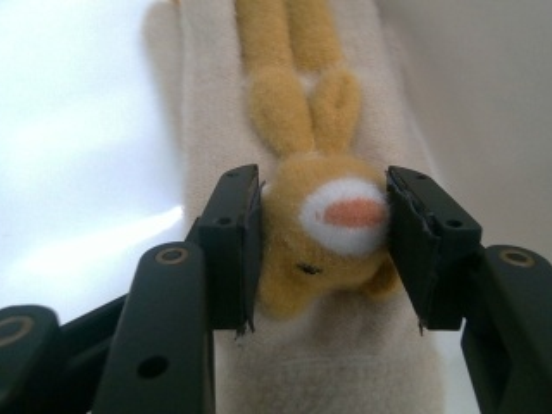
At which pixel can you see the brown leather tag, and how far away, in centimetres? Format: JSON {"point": null, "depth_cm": null}
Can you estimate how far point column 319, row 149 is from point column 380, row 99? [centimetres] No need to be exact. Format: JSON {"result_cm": 3}
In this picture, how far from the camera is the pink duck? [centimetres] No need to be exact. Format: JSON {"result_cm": null}
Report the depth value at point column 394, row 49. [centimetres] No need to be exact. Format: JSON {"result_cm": 15}
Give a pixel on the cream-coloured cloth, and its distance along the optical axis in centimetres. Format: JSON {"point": [338, 363], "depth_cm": 10}
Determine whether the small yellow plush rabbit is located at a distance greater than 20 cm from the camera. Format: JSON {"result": false}
